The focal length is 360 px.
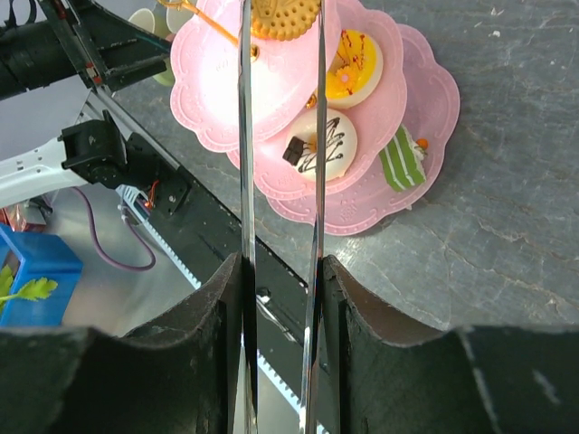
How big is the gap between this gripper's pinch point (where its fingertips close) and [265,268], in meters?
0.341

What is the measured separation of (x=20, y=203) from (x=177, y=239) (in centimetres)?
47.7

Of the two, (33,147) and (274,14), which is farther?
(33,147)

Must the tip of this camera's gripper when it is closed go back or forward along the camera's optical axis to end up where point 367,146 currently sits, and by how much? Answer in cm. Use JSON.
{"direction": "forward", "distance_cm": 16.6}

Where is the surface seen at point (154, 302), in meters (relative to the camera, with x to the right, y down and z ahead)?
(-0.224, 0.141, 0.590)

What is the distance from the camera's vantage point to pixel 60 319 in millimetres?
725

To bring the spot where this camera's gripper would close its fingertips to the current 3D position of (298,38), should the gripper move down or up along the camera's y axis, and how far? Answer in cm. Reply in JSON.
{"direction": "up", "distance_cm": 14.1}

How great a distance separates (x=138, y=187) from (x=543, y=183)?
564mm

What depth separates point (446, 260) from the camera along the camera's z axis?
37.2cm

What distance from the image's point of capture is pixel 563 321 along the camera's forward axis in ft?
1.038

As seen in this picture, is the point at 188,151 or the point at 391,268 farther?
the point at 188,151

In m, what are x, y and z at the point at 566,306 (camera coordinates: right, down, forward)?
(0.251, 0.079, 0.316)

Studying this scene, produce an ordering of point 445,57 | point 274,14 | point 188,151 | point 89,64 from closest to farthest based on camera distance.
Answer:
point 274,14 < point 89,64 < point 445,57 < point 188,151

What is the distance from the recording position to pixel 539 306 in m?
0.326

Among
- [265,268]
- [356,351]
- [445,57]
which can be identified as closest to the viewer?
[356,351]

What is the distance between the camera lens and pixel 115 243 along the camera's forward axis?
0.666 metres

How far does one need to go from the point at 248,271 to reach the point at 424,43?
0.372 m

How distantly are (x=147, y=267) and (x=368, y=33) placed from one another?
0.480 meters

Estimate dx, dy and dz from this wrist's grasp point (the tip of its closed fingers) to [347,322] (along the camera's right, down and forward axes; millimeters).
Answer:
(16, 6, -69)

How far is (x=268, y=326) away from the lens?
0.468 meters

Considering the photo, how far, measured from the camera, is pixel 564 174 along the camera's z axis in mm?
328

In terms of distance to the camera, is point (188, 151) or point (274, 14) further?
point (188, 151)

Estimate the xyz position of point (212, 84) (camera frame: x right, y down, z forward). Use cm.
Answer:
(-6.1, -10.8, 28.4)

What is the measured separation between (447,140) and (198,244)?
377 mm

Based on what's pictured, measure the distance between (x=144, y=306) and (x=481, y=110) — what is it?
57.1 centimetres

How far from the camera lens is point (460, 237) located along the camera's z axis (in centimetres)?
36.7

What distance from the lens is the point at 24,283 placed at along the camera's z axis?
621 millimetres
